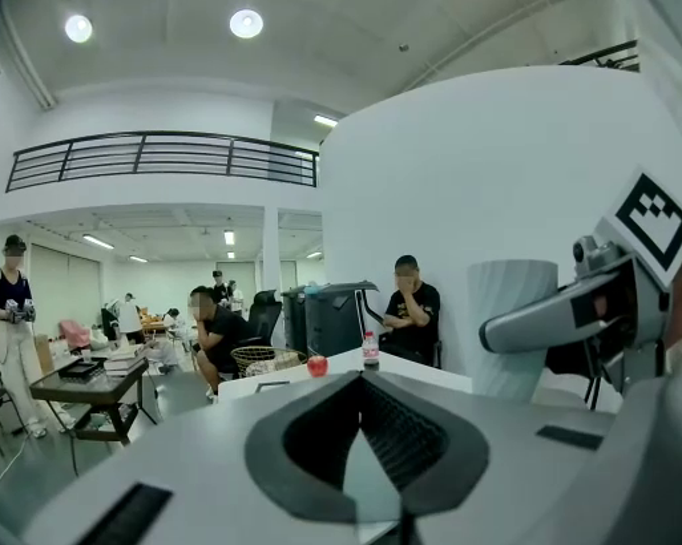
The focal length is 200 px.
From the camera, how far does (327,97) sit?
11.637ft

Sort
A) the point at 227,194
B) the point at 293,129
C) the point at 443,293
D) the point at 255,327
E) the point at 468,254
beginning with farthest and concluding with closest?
the point at 293,129, the point at 227,194, the point at 255,327, the point at 443,293, the point at 468,254

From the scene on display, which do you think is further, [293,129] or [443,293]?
[293,129]

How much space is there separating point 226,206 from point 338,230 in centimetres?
175.4

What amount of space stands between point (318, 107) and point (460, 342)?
4.991 meters

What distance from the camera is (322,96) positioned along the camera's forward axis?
3496 millimetres

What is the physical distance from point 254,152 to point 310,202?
4.495 ft

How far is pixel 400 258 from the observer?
1.511 metres

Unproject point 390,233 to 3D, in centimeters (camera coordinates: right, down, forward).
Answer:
(50.5, -40.7, 199.9)

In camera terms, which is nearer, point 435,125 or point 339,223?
point 435,125

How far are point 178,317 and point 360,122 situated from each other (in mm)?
5332

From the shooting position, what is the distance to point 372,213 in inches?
87.06

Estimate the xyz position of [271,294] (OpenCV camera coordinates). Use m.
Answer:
(-0.779, 0.246, 2.199)

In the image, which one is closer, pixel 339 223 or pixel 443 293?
pixel 443 293

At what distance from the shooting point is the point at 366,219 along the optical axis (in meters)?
2.330

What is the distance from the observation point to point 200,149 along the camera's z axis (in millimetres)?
2661

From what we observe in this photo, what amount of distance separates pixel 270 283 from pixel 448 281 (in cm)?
242.3

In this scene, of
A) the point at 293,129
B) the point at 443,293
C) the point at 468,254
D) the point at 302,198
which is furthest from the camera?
the point at 293,129

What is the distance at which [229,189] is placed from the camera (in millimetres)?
2749

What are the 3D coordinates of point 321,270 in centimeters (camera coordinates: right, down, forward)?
(-70.1, -7.0, 699.6)

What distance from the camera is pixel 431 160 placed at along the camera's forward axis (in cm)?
151.2

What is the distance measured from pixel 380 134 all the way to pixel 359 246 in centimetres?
137.1

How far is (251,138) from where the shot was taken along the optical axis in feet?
9.923
